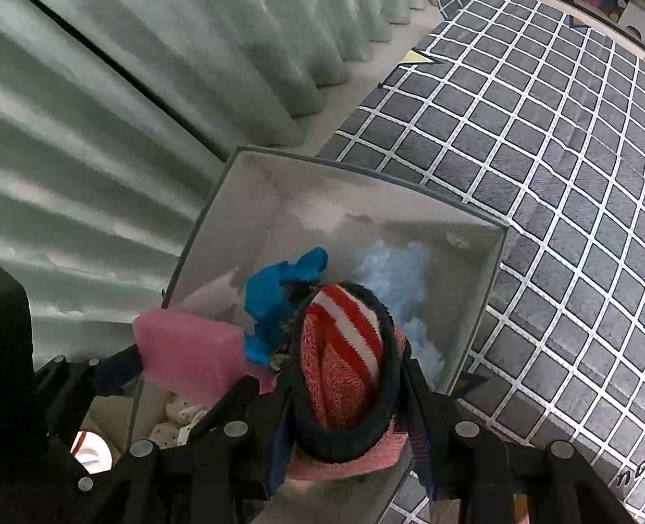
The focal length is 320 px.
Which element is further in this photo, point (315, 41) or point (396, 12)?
point (396, 12)

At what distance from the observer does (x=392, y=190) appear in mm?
206

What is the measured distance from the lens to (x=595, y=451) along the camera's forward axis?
0.176m

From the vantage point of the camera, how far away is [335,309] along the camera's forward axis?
0.351 ft

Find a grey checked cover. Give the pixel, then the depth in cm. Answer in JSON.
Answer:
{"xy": [583, 200], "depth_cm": 23.1}

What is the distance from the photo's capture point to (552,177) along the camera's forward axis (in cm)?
24.5

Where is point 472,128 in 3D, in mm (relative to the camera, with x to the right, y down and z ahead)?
(148, -138, 280)

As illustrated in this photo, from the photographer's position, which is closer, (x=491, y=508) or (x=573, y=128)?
(x=491, y=508)

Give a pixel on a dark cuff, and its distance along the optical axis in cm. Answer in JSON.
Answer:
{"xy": [343, 346], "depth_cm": 9.9}

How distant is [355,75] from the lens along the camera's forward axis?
100.0 cm

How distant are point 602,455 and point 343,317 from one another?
30.9 centimetres

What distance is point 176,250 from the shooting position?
2.932ft

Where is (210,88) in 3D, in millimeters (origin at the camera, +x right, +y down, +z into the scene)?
(-284, -429, 679)

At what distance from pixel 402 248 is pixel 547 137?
20.6 cm

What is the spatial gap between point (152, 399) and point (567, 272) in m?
0.376

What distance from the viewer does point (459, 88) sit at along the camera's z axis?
29.1 cm

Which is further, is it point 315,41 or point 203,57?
point 315,41

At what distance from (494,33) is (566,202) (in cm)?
24.9

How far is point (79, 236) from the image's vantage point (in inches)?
23.11
